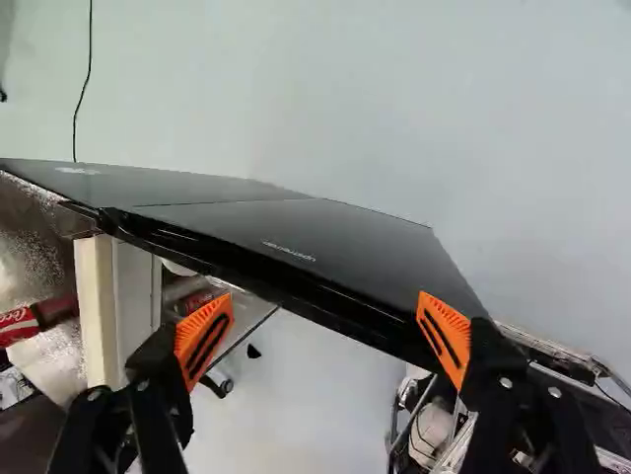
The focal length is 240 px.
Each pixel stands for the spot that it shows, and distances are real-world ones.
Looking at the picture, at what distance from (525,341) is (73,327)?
119.8cm

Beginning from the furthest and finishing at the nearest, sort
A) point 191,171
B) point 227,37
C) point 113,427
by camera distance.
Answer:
point 191,171 > point 227,37 > point 113,427

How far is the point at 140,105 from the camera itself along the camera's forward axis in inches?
49.78

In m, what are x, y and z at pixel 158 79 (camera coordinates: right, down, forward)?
(-0.860, -0.867, 1.190)

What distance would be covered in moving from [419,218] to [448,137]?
11.65 inches

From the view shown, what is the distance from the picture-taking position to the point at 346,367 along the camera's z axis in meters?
1.154

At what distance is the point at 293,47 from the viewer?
0.938 m

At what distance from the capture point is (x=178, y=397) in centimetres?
11.8

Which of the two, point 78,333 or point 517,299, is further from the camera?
point 517,299

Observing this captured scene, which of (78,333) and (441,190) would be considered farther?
(441,190)

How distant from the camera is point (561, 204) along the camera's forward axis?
75.5 centimetres

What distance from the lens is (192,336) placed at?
0.129 meters

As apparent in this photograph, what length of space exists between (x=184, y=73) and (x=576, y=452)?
5.251ft

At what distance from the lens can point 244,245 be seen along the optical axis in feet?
0.864

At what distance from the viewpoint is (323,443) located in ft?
4.263

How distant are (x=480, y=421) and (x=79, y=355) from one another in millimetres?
567

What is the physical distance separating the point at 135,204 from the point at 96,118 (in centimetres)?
173.5

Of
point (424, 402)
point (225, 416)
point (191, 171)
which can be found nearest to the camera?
point (424, 402)

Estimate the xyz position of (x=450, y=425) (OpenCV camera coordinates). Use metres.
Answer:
(0.321, 0.455, 0.593)

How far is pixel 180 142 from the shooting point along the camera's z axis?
47.80 inches

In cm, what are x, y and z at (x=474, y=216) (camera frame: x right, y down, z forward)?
(54.0, -11.0, 84.3)

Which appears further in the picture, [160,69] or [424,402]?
[160,69]

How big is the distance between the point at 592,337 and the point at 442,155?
2.721 feet
